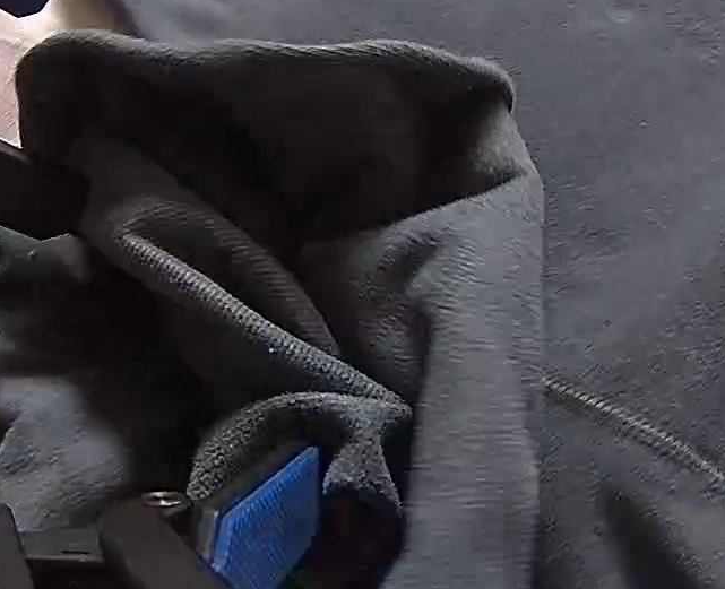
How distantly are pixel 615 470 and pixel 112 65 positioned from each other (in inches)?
5.91

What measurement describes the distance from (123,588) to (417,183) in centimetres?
12.8

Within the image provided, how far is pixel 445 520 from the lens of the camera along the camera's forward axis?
0.166 m

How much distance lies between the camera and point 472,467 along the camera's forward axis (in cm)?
16.7

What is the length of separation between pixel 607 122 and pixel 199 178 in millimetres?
117

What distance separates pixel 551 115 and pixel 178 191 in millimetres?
113

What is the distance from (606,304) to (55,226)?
141mm

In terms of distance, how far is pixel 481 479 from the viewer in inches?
6.54

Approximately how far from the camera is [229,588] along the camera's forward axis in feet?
0.269

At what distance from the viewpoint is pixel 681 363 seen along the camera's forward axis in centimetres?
20.1

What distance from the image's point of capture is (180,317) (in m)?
0.180

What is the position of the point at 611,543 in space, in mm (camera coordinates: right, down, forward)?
(57, 60, 190)

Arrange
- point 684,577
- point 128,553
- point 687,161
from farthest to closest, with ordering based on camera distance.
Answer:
point 687,161 → point 684,577 → point 128,553

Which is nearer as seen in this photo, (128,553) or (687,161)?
(128,553)

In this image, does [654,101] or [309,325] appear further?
[654,101]

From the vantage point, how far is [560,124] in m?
0.236

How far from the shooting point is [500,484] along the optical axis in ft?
0.543

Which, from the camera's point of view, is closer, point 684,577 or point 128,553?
point 128,553

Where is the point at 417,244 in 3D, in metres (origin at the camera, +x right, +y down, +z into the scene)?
(0.012, -0.011, 0.185)

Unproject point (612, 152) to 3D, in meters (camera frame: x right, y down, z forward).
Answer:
(0.070, -0.040, 0.229)

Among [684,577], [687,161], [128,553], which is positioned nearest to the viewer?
[128,553]

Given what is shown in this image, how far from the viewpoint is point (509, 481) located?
0.543ft
